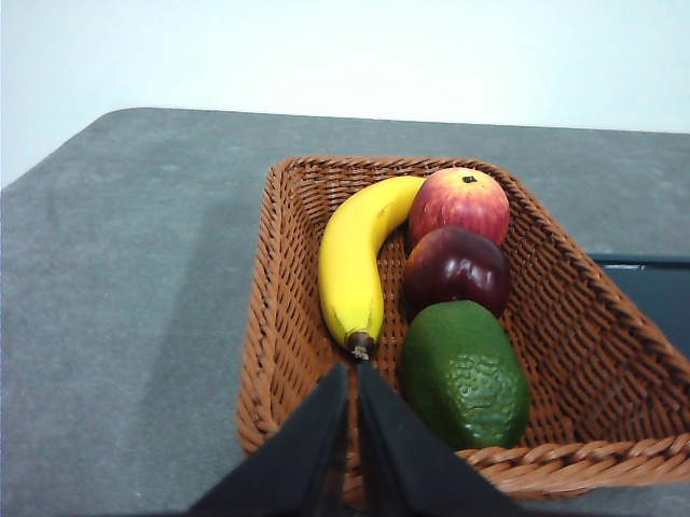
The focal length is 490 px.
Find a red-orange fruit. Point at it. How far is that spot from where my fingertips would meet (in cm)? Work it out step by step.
Where the fingertips would meet: pixel (357, 376), depth ≈ 12.3 cm
Red-orange fruit: pixel (460, 203), depth ≈ 32.3 cm
Ahead = object depth − fingertip depth = 32.3 − 12.3 = 20.0 cm
Right of the fingertips ≈ 7.0 cm
Down from the fingertips ≈ -6.7 cm
Distance = √(ahead² + right² + down²) = √(20.0² + 7.0² + (-6.7)²) = 22.2 cm
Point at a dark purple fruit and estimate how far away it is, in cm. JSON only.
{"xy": [457, 269], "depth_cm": 27.5}
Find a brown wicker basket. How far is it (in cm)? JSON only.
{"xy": [286, 312], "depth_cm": 24.7}
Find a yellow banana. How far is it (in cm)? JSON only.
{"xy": [356, 253], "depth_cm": 30.0}
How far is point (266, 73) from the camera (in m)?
0.67
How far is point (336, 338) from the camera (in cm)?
26.0
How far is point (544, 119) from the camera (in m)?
0.73
